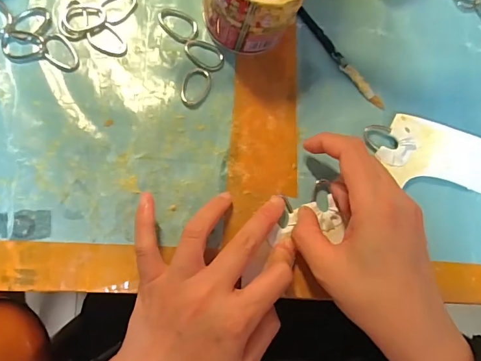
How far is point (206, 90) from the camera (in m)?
0.29
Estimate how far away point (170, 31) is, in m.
0.30
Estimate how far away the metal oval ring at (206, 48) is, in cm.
30.1
